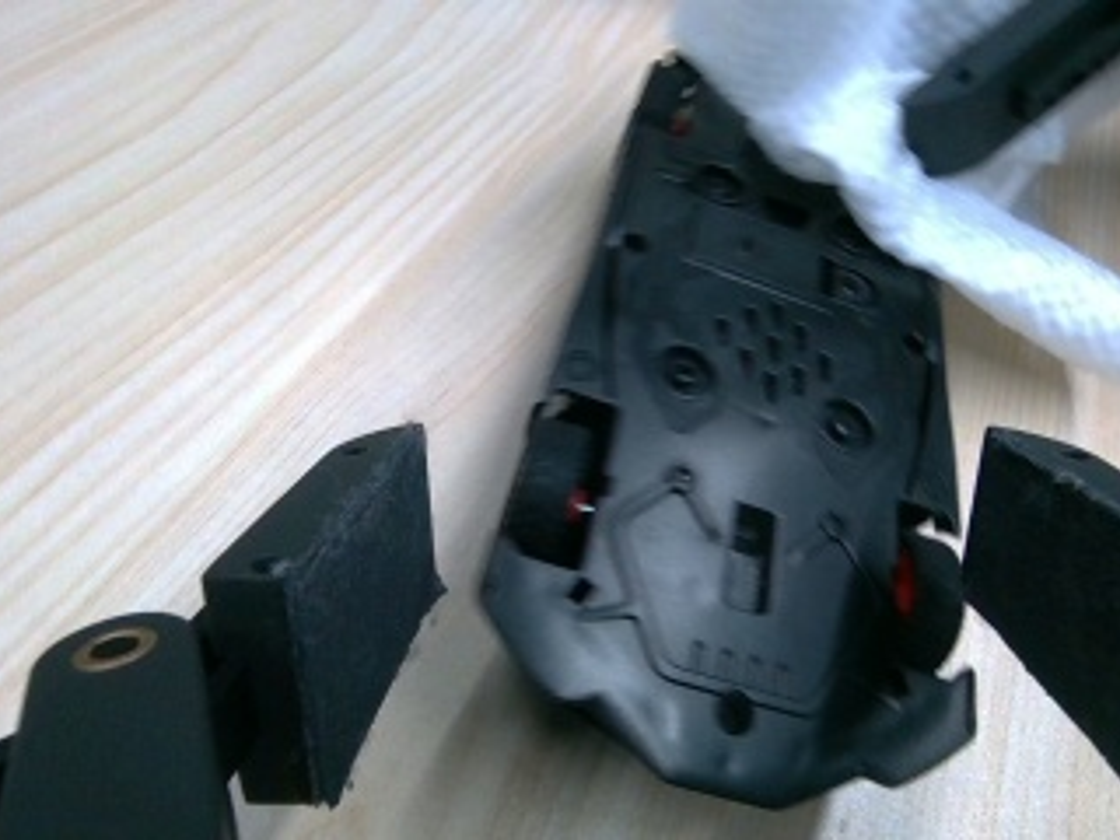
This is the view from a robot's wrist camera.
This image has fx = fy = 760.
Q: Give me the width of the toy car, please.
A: 57 millimeters
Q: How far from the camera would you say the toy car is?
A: 92 millimeters
